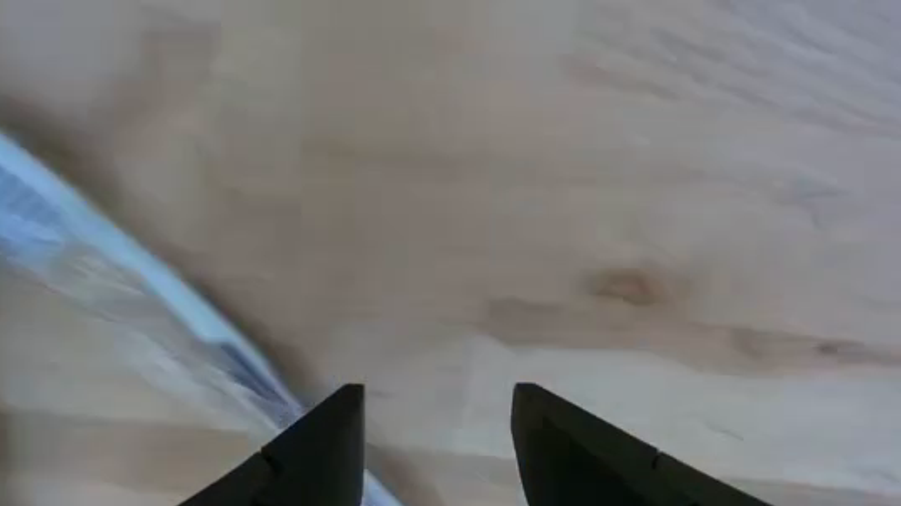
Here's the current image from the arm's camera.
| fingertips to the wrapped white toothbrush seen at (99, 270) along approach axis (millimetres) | 12 |
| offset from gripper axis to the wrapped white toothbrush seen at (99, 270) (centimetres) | left by 7.0 and up by 2.4 |
